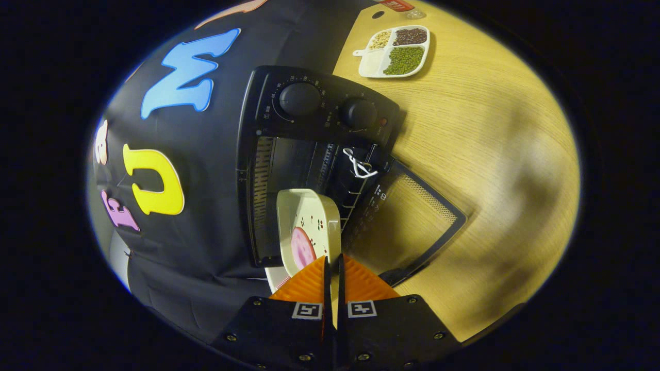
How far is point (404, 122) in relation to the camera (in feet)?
0.625

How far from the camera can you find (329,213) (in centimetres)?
13.7

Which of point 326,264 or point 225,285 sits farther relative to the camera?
point 225,285

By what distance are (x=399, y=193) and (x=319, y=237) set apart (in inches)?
3.93

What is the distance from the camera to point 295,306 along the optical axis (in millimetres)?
62

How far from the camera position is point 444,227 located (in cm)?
10.9

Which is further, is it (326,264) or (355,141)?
(355,141)

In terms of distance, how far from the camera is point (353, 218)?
0.761ft

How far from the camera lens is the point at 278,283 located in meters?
0.324

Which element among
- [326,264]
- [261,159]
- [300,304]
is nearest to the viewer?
[300,304]

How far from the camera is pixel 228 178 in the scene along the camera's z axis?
0.480 metres

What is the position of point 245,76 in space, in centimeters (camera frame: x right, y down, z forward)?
(-26.3, -38.8, 33.3)

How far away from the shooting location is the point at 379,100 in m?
0.155

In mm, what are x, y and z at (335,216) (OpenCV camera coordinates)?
(3, 26, 138)

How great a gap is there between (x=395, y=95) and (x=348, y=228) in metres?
0.240

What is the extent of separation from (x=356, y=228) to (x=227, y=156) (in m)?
0.460

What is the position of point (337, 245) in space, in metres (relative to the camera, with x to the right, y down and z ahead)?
(0.005, 0.054, 0.134)

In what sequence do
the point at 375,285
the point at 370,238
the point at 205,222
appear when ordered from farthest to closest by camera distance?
1. the point at 205,222
2. the point at 370,238
3. the point at 375,285

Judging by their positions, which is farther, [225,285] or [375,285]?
[225,285]

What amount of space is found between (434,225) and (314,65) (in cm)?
45.8

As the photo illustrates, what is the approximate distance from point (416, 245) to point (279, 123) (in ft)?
0.617

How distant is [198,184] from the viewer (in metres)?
0.453

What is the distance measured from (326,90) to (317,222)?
14.9 centimetres
